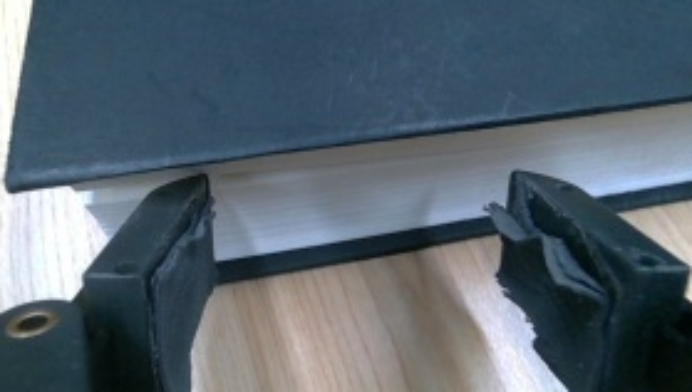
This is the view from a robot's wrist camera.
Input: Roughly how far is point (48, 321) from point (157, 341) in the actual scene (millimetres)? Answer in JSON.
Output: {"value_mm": 13}
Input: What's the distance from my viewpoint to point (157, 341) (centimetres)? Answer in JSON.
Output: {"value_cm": 7}
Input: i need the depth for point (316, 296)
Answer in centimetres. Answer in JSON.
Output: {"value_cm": 12}
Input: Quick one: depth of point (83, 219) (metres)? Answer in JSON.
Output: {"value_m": 0.12}
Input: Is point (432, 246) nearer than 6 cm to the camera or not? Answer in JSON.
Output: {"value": false}
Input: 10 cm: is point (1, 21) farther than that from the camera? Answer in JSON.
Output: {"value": true}
